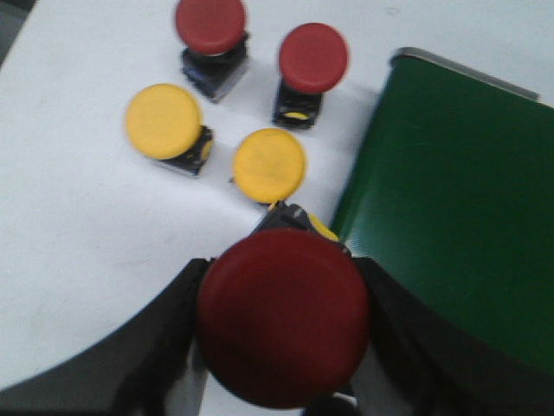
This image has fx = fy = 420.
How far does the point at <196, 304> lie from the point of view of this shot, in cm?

About 9.8 centimetres.

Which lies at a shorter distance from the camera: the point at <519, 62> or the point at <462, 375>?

The point at <462, 375> is closest.

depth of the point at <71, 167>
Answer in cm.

I'd estimate 27.9 centimetres.

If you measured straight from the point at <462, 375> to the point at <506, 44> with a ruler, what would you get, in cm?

Roughly 31.2 centimetres.

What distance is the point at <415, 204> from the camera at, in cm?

It's roughly 21.9 centimetres from the lens.

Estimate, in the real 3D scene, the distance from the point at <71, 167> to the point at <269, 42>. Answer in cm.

My estimate is 15.8 centimetres.

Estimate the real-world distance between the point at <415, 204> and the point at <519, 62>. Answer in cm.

I get 17.0 centimetres.

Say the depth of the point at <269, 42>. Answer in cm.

Depth: 29.8 centimetres.

